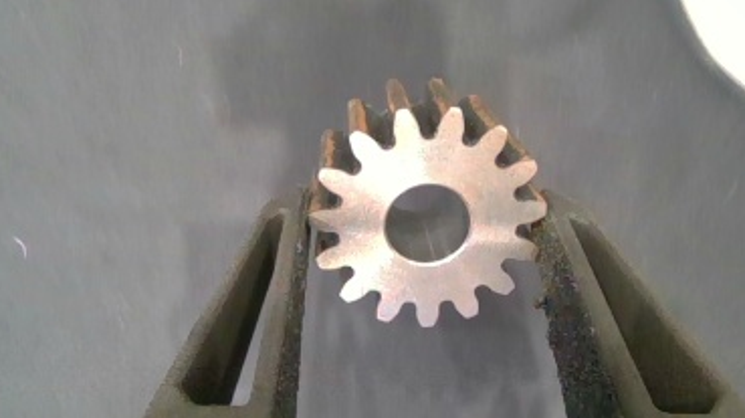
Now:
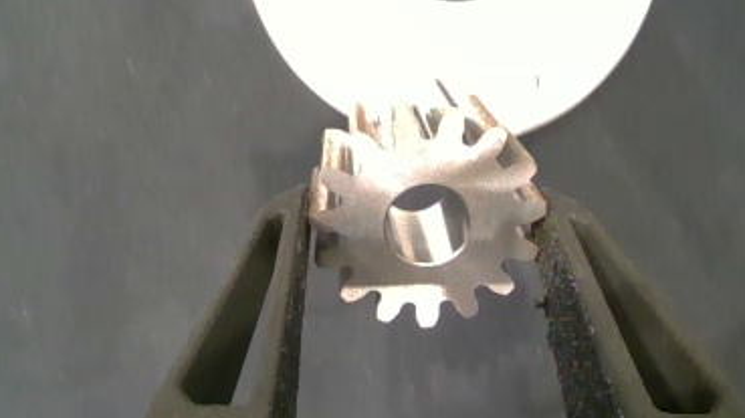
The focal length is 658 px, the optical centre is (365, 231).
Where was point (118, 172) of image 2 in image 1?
out of view
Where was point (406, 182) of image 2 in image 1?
moved
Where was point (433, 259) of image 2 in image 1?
moved
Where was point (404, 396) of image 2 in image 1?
hidden
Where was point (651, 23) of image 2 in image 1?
out of view
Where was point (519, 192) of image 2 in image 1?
on the gripper
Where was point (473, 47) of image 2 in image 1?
out of view
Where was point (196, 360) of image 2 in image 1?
on the gripper
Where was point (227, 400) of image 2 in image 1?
on the gripper
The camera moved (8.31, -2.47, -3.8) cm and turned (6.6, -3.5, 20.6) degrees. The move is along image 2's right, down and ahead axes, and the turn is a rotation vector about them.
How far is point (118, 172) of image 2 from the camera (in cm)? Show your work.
In image 1: out of view, so can't triangulate
Depth by eye ≈ 21.6 cm
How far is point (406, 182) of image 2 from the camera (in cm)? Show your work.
In image 1: it moved, so can't triangulate
Depth by eye ≈ 10.8 cm
